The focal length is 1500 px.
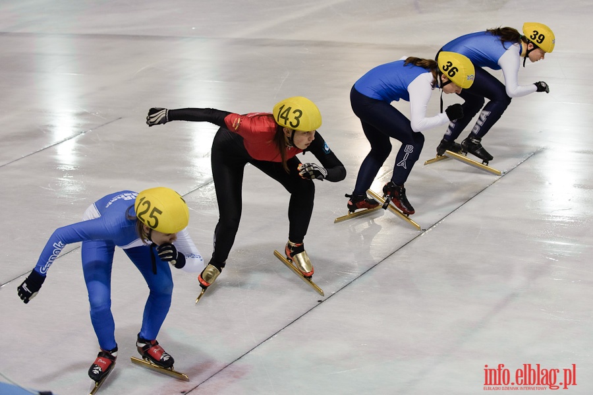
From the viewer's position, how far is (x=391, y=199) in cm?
1272

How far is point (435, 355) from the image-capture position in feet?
29.6

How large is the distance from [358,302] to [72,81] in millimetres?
12825

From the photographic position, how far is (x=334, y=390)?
27.6 ft

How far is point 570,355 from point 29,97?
43.7 feet

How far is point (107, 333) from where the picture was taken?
8.26 metres

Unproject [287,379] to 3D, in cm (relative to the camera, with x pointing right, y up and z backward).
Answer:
(-5, -105, -862)

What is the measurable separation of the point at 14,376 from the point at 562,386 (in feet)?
10.3

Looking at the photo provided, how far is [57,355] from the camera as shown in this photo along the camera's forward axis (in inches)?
360

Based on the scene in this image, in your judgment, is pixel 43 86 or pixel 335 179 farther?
pixel 43 86

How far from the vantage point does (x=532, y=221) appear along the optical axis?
41.2 feet

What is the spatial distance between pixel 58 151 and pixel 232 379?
848cm

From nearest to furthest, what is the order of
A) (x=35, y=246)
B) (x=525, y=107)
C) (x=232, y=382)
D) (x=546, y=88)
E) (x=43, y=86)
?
1. (x=232, y=382)
2. (x=35, y=246)
3. (x=546, y=88)
4. (x=525, y=107)
5. (x=43, y=86)

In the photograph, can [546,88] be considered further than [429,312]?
Yes

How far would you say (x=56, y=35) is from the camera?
28.4 metres

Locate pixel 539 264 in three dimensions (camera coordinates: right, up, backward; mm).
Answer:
(1810, -496, -11164)

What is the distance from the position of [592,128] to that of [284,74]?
601cm

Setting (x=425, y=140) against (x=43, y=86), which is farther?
(x=43, y=86)

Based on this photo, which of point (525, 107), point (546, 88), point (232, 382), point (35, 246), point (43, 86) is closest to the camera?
point (232, 382)

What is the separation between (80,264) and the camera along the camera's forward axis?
1144 cm

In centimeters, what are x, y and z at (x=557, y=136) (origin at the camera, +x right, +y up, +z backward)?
(287, 67, -1647)

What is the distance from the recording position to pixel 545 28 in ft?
46.0

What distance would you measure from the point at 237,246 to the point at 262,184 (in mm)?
2619
